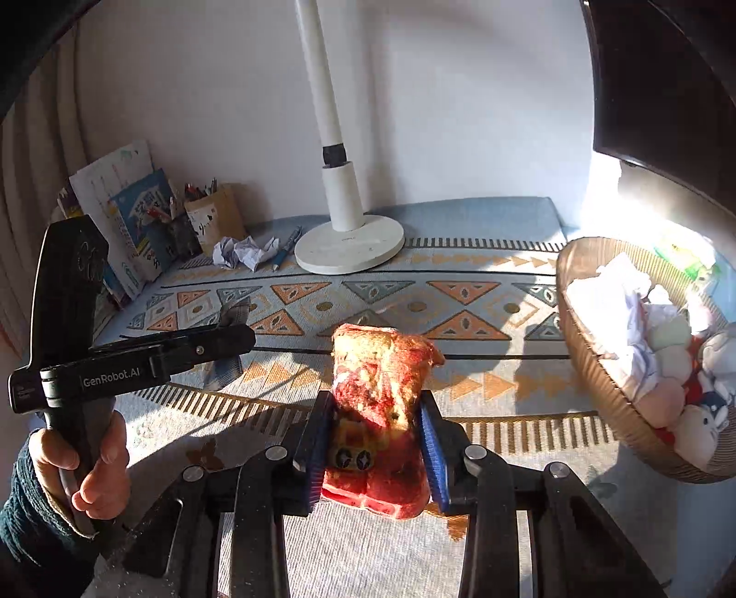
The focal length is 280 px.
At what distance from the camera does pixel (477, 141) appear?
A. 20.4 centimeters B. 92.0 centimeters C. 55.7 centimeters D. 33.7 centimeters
D. 33.7 centimeters

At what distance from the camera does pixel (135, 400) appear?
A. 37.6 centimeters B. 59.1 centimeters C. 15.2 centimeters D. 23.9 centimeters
D. 23.9 centimeters

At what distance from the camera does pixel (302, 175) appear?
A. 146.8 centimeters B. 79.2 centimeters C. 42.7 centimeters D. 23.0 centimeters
C. 42.7 centimeters

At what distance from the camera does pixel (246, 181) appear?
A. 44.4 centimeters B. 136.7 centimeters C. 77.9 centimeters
A. 44.4 centimeters

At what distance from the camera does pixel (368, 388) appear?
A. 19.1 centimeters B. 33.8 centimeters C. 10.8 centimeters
C. 10.8 centimeters

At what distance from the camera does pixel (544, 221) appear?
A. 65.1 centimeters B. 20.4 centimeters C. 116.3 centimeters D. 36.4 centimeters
D. 36.4 centimeters

